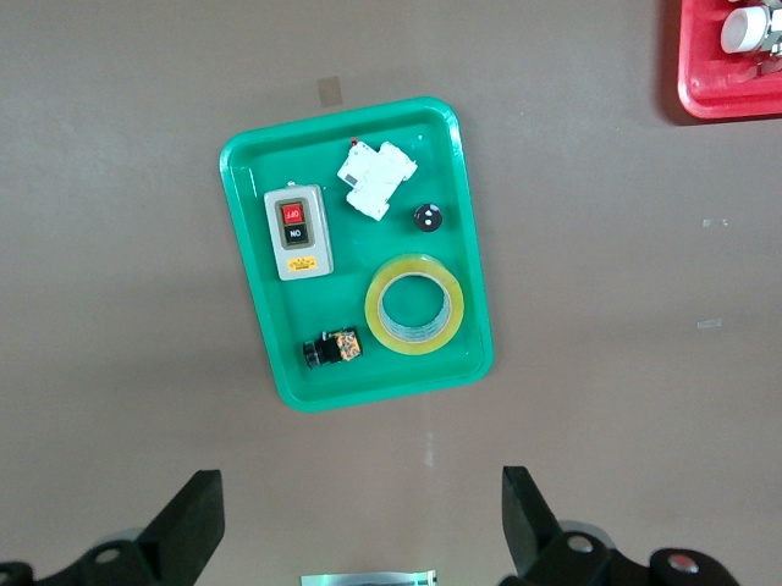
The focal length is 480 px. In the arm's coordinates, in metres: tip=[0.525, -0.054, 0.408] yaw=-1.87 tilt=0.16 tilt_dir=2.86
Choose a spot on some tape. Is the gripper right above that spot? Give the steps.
Tape: at (413, 341)
Where the gripper would land: (384, 273)
Gap right in the picture ≈ 0.032 m
Gap up in the picture ≈ -0.080 m
Picture right, in the arm's axes = (cos(yaw), sin(yaw)) = (cos(-1.87), sin(-1.87)) = (-0.295, -0.956)
Picture up, in the arm's axes = (-sin(yaw), cos(yaw)) = (0.956, -0.295)
Move = gap right · picture right + gap up · picture up = 0.032 · (-0.295, -0.956) + (-0.080) · (0.956, -0.295) = (-0.086, -0.007) m
New position = tip + move = (0.525, -0.054) + (-0.086, -0.007) = (0.439, -0.061) m
Length of the move = √((-0.086)² + (-0.007)²) = 0.086 m
Lined up (within 0.02 m)? 0.086 ≥ 0.02, so no
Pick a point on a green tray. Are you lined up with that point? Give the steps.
Green tray: at (306, 151)
Where the gripper would land: (384, 273)
Gap right in the picture ≈ -0.086 m
Gap up in the picture ≈ 0.133 m
Picture right, in the arm's axes = (cos(yaw), sin(yaw)) = (cos(-1.87), sin(-1.87)) = (-0.295, -0.956)
Picture up, in the arm's axes = (-sin(yaw), cos(yaw)) = (0.956, -0.295)
Move = gap right · picture right + gap up · picture up = -0.086 · (-0.295, -0.956) + 0.133 · (0.956, -0.295) = (0.153, 0.043) m
New position = tip + move = (0.525, -0.054) + (0.153, 0.043) = (0.678, -0.011) m
Length of the move = √(0.153² + 0.043²) = 0.159 m
Lined up (within 0.02 m)? 0.159 ≥ 0.02, so no
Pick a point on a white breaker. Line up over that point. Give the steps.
White breaker: at (370, 171)
Where the gripper would land: (384, 273)
Gap right in the picture ≈ -0.012 m
Gap up in the picture ≈ 0.109 m
Picture right, in the arm's axes = (cos(yaw), sin(yaw)) = (cos(-1.87), sin(-1.87)) = (-0.295, -0.956)
Picture up, in the arm's axes = (-sin(yaw), cos(yaw)) = (0.956, -0.295)
Move = gap right · picture right + gap up · picture up = -0.012 · (-0.295, -0.956) + 0.109 · (0.956, -0.295) = (0.108, -0.021) m
New position = tip + move = (0.525, -0.054) + (0.108, -0.021) = (0.633, -0.075) m
Length of the move = √(0.108² + (-0.021)²) = 0.110 m
Lined up before moving (within 0.02 m)? 0.110 ≥ 0.02, so no
